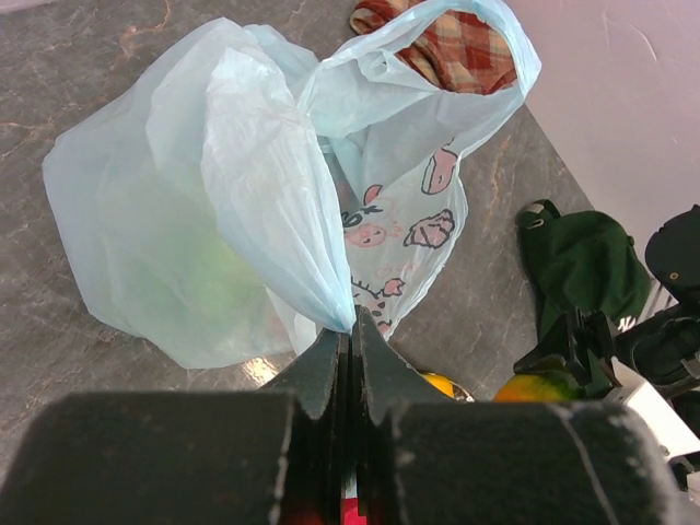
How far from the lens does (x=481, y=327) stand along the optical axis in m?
0.529

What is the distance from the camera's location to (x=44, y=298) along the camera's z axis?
0.319 meters

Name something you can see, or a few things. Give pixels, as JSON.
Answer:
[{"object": "bag", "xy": [219, 197]}]

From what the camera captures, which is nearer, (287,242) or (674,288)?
(287,242)

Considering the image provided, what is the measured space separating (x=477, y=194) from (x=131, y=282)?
0.440 metres

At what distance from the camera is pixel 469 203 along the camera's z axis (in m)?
0.572

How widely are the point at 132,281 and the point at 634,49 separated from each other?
69.9cm

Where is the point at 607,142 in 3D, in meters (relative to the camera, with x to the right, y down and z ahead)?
(0.403, -0.195, 0.681)

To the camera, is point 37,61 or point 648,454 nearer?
point 648,454

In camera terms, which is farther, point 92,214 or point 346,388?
point 92,214

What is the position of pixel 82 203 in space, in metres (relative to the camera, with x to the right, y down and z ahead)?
(-0.203, -0.044, 0.314)

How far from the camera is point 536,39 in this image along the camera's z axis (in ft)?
2.176

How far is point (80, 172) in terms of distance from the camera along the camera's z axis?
0.314 m

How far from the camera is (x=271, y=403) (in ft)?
0.113

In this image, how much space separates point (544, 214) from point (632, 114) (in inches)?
8.81

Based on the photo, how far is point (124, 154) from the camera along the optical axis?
302mm

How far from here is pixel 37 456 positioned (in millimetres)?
31

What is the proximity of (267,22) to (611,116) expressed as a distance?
529mm
